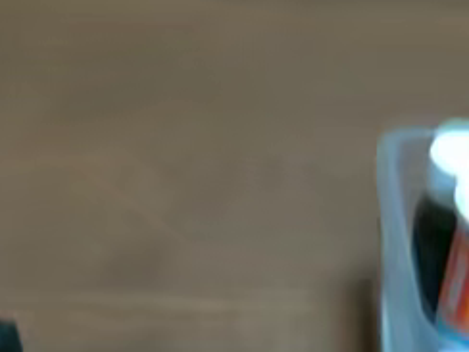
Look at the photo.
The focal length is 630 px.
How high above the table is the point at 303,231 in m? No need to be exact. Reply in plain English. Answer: Relative to the table, the height of the point at 303,231 is 0.00 m.
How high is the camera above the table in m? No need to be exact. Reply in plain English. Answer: The lens's height over the table is 0.28 m.
